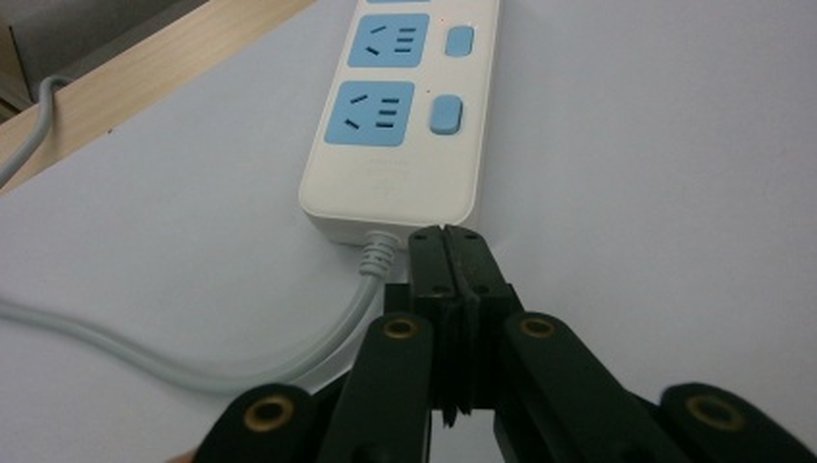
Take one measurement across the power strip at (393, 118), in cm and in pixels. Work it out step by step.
Physical size ≈ 7.0 cm
Opposite edges: (324, 110), (485, 129)
Size in pixels = √((485 − 324)² + (129 − 110)²) = 162 px
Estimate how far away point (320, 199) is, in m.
0.165
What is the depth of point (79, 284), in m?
0.203
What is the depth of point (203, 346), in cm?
18.1
